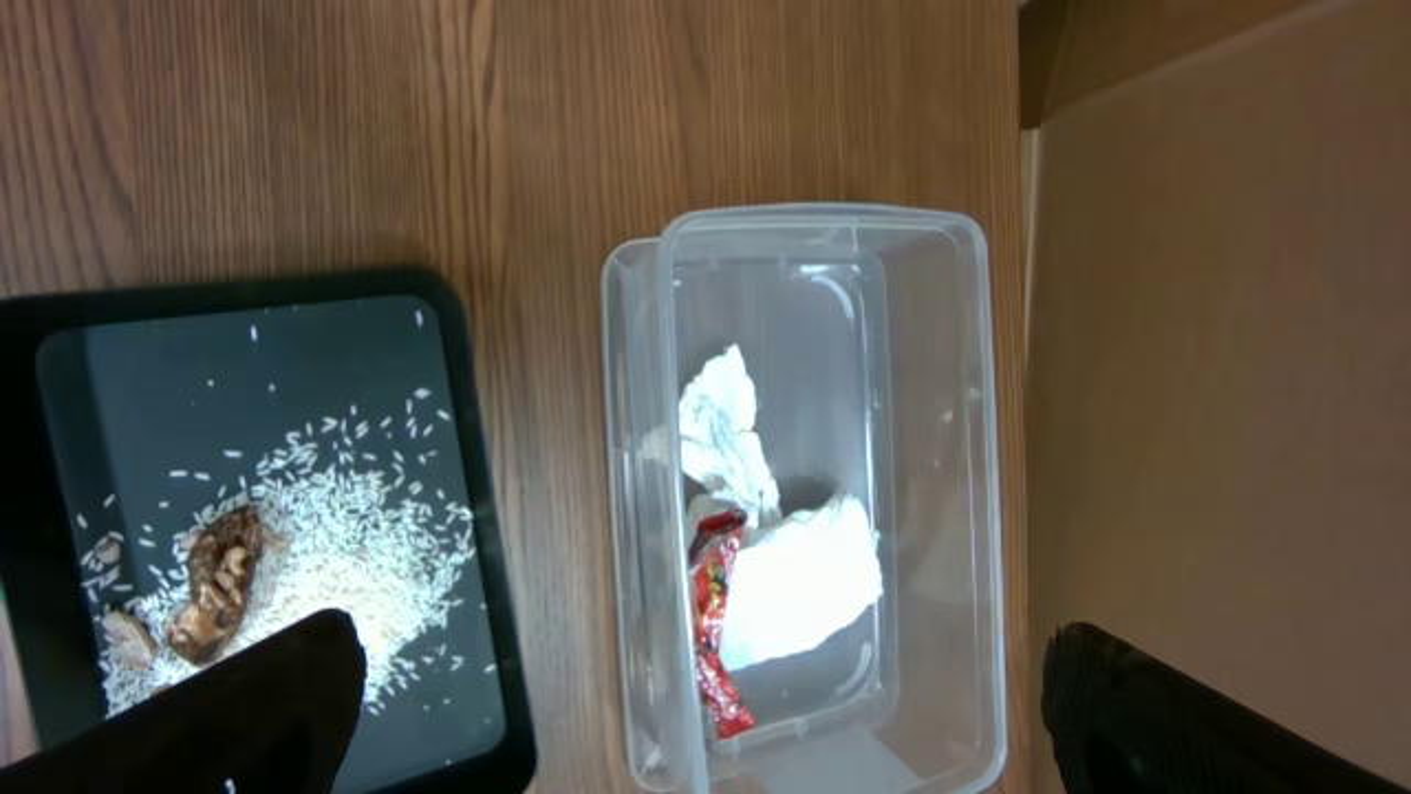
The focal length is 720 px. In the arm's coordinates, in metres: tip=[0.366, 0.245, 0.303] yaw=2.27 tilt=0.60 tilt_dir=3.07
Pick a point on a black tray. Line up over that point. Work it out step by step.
Black tray: pixel (84, 371)
Going straight down, the gripper lands at: (452, 442)
Gap right in the picture ≈ -0.153 m
Gap up in the picture ≈ 0.036 m
Picture right, in the arm's axes = (cos(yaw), sin(yaw)) = (cos(2.27), sin(2.27)) = (-0.644, 0.765)
Picture up, in the arm's axes = (-sin(yaw), cos(yaw)) = (-0.765, -0.644)
Move = gap right × picture right + gap up × picture up = -0.153 × (-0.644, 0.765) + 0.036 × (-0.765, -0.644) = (0.071, -0.140) m
New position = tip + move = (0.366, 0.245) + (0.071, -0.140) = (0.437, 0.105) m
Distance to move = √(0.071² + (-0.140)²) = 0.157 m
Lined up already (within 0.02 m)? 0.157 ≥ 0.02, so no
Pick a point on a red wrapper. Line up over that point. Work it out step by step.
Red wrapper: pixel (722, 528)
Going straight down, the gripper lands at: (452, 442)
Gap right in the picture ≈ 0.130 m
Gap up in the picture ≈ -0.044 m
Picture right, in the arm's axes = (cos(yaw), sin(yaw)) = (cos(2.27), sin(2.27)) = (-0.644, 0.765)
Picture up, in the arm's axes = (-sin(yaw), cos(yaw)) = (-0.765, -0.644)
Move = gap right × picture right + gap up × picture up = 0.130 × (-0.644, 0.765) + (-0.044) × (-0.765, -0.644) = (-0.050, 0.128) m
New position = tip + move = (0.366, 0.245) + (-0.050, 0.128) = (0.316, 0.373) m
Distance to move = √((-0.050)² + 0.128²) = 0.137 m
Lined up already (within 0.02 m)? 0.137 ≥ 0.02, so no
